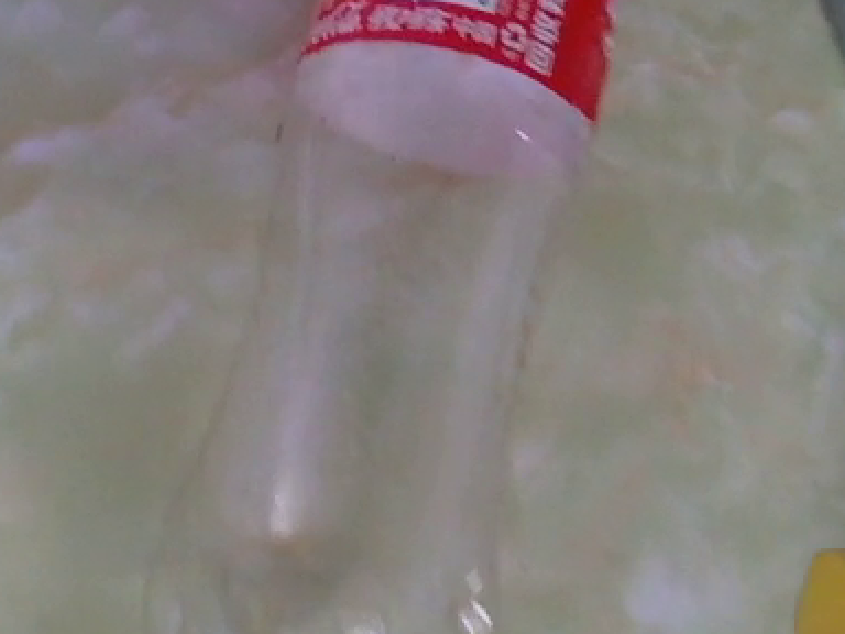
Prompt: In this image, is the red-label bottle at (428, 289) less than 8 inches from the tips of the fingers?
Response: Yes

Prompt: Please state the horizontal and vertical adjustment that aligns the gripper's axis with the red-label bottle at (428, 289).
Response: Right 0.4 inches / down 1.3 inches

